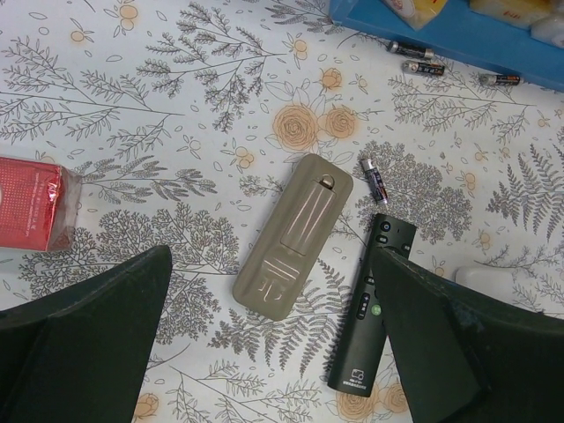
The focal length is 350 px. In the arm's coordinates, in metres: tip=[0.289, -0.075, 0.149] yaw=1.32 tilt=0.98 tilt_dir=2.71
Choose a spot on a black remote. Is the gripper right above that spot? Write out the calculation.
Black remote: at (353, 372)
Spot straight below the gripper: (230, 249)
Offset right in the image ≈ 0.101 m
Offset up in the image ≈ -0.099 m
Image right, in the arm's axes = (cos(yaw), sin(yaw)) = (cos(1.32), sin(1.32)) = (0.248, 0.969)
Image up, in the arm's axes = (-sin(yaw), cos(yaw)) = (-0.969, 0.248)
Move = offset right · image right + offset up · image up = 0.101 · (0.248, 0.969) + (-0.099) · (-0.969, 0.248) = (0.121, 0.073) m
Goal = tip + move = (0.289, -0.075) + (0.121, 0.073) = (0.410, -0.002) m
Length of the move = √(0.121² + 0.073²) = 0.141 m
Lined up (within 0.02 m)? 0.141 ≥ 0.02, so no
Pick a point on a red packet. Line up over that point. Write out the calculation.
Red packet: at (40, 193)
Spot straight below the gripper: (230, 249)
Offset right in the image ≈ -0.123 m
Offset up in the image ≈ 0.034 m
Image right, in the arm's axes = (cos(yaw), sin(yaw)) = (cos(1.32), sin(1.32)) = (0.248, 0.969)
Image up, in the arm's axes = (-sin(yaw), cos(yaw)) = (-0.969, 0.248)
Move = offset right · image right + offset up · image up = -0.123 · (0.248, 0.969) + 0.034 · (-0.969, 0.248) = (-0.063, -0.111) m
Goal = tip + move = (0.289, -0.075) + (-0.063, -0.111) = (0.226, -0.186) m
Length of the move = √((-0.063)² + (-0.111)²) = 0.128 m
Lined up before moving (within 0.02 m)? 0.128 ≥ 0.02, so no
